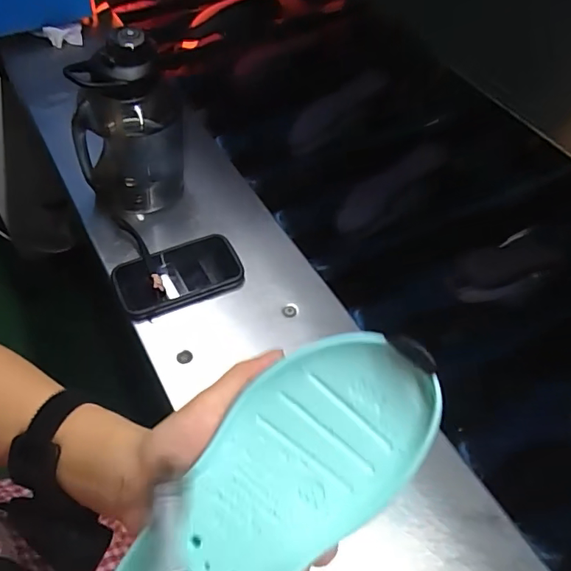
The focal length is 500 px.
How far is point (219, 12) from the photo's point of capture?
997mm

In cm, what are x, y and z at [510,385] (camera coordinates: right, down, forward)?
(25.7, 11.7, 63.9)

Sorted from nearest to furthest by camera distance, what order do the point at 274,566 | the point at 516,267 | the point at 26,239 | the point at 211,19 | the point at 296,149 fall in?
1. the point at 274,566
2. the point at 516,267
3. the point at 296,149
4. the point at 211,19
5. the point at 26,239

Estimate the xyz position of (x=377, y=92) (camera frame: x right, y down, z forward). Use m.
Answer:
(0.140, -0.310, 0.822)

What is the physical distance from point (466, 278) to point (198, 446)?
0.474 meters

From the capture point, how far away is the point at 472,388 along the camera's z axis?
2.088ft

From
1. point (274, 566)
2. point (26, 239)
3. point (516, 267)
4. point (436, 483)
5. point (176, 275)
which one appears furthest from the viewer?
point (26, 239)

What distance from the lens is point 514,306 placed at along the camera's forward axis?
0.711m

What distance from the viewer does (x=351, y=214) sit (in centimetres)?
78.0

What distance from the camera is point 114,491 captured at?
0.261m

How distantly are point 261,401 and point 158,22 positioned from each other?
109.2cm

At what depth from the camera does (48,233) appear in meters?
1.229

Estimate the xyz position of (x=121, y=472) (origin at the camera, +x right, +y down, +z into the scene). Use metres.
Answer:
(-0.089, 0.100, 0.258)

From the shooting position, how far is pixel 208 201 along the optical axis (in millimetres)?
697

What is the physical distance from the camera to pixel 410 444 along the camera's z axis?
0.253 m

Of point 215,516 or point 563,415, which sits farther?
point 563,415

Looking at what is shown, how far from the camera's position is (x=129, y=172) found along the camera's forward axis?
2.212ft

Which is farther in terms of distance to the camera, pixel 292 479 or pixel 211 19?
pixel 211 19

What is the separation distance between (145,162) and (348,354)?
521mm

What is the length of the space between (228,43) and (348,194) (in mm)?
508

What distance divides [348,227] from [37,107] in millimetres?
556

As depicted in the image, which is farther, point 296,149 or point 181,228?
point 296,149

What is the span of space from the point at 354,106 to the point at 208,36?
417 millimetres
